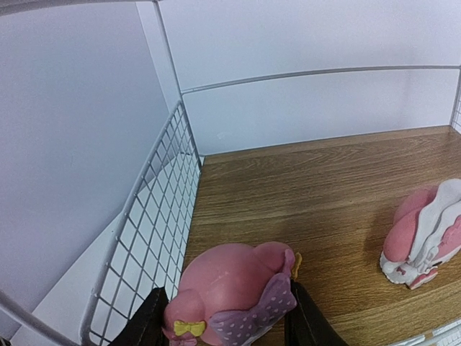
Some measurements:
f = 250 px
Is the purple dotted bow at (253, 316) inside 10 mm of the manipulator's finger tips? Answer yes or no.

No

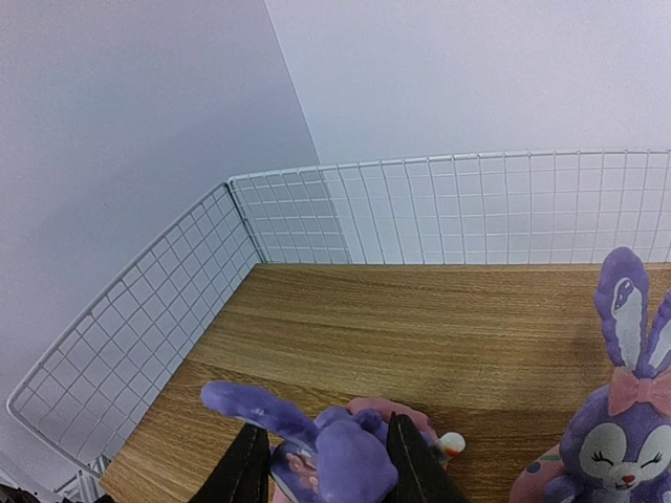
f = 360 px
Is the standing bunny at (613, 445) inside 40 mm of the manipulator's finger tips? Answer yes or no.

No

